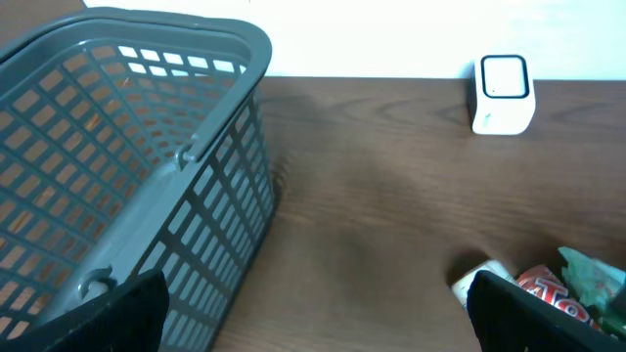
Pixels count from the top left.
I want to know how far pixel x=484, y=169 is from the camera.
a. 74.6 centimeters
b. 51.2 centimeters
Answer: b
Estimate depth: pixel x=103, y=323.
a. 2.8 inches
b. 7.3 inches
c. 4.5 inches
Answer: a
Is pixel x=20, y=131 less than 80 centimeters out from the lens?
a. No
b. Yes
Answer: b
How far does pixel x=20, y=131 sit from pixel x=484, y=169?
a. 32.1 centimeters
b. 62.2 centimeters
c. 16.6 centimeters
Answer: b
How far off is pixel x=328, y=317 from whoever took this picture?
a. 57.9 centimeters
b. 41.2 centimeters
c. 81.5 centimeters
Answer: b
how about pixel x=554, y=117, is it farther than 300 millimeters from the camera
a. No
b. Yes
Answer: b
